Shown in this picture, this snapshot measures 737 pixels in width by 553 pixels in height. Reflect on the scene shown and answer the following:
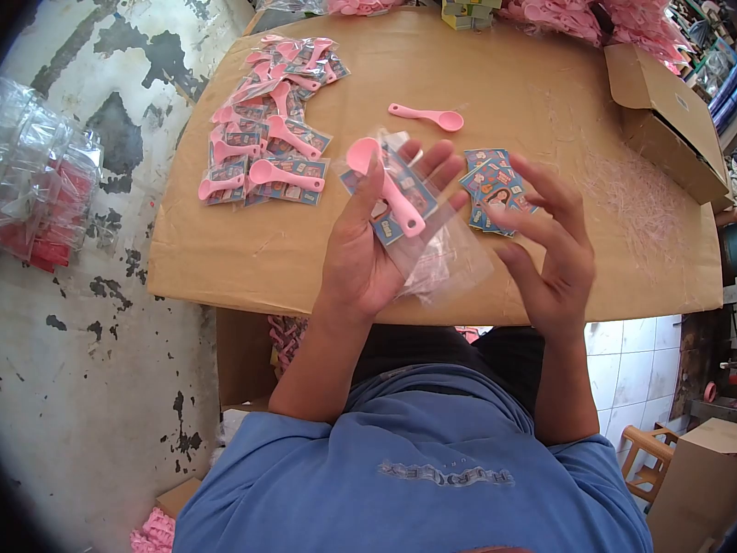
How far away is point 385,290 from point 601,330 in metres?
1.388

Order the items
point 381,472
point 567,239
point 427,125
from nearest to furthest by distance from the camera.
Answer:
point 567,239 → point 381,472 → point 427,125

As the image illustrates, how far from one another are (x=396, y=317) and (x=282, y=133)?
30.9 centimetres

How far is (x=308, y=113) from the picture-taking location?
0.403 meters

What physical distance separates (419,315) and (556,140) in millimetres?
336

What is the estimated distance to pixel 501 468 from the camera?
0.208 metres

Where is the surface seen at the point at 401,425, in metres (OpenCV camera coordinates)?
(0.036, 0.174, 0.295)

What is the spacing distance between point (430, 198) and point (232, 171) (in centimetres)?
32.5

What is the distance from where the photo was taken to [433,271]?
1.038 ft

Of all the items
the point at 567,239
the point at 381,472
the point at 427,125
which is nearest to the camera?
the point at 567,239

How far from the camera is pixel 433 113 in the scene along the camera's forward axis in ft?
1.150

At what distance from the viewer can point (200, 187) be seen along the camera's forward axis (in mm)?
406

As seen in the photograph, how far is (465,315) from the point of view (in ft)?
1.065

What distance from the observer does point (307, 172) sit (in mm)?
374

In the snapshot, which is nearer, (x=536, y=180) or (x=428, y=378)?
(x=536, y=180)

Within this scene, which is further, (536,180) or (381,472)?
(381,472)

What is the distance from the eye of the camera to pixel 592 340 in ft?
3.335

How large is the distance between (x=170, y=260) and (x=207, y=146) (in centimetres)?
22.1

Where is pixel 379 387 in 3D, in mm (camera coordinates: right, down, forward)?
(15, 178, 430)

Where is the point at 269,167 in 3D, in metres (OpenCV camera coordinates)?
(-0.142, -0.153, 0.361)

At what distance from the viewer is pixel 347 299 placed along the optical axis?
249 millimetres

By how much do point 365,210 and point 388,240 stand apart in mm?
37
